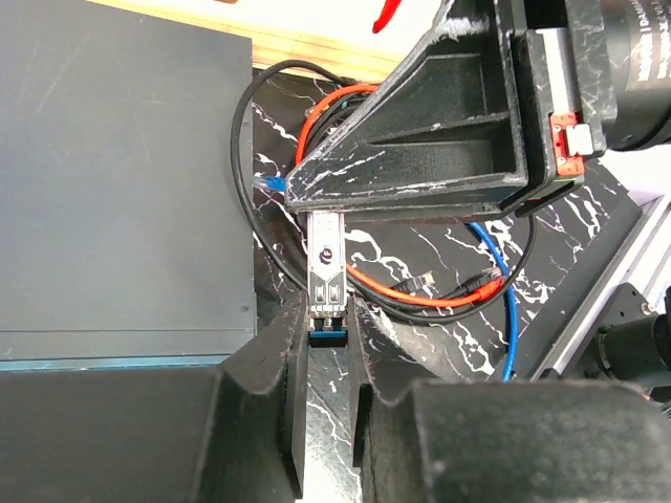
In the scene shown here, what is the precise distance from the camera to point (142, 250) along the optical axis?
0.263 m

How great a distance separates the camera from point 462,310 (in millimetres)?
385

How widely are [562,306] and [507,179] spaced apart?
1.215 feet

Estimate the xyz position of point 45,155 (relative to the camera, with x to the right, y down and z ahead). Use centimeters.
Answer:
(-19.2, -6.6, 26.7)

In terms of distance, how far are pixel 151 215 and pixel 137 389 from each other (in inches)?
10.54

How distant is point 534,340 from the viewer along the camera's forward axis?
15.96 inches

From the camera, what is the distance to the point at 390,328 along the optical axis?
13.79 inches

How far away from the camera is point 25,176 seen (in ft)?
0.843

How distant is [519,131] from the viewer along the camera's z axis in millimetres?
128

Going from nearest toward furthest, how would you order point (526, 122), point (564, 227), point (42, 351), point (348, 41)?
point (526, 122), point (42, 351), point (348, 41), point (564, 227)

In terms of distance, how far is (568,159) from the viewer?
0.391 ft

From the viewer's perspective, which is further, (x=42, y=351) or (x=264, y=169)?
(x=264, y=169)

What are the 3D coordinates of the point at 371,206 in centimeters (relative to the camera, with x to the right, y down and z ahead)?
(1.2, -1.7, 14.4)

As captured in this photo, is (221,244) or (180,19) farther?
(180,19)

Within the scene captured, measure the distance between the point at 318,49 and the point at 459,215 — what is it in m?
0.315

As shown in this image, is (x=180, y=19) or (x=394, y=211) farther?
(x=180, y=19)

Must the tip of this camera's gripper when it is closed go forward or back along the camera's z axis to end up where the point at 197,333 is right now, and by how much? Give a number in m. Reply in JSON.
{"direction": "forward", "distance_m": 0.106}

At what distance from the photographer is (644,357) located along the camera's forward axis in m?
0.364

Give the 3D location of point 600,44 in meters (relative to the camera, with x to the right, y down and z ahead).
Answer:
(0.078, -0.063, 0.120)

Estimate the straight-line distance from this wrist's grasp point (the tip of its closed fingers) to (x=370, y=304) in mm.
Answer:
206

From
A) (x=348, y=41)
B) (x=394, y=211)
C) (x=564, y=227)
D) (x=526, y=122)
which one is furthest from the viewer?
(x=564, y=227)

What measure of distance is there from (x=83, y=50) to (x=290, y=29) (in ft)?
0.576

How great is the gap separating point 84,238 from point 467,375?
314 millimetres

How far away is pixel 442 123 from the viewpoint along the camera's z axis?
141 mm

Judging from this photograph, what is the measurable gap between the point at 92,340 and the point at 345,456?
0.615ft

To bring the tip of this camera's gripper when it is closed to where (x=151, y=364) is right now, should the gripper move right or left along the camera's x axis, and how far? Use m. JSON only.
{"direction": "left", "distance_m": 0.108}

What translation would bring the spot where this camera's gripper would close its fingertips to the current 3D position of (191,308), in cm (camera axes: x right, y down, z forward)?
(-9.1, 1.5, 11.0)
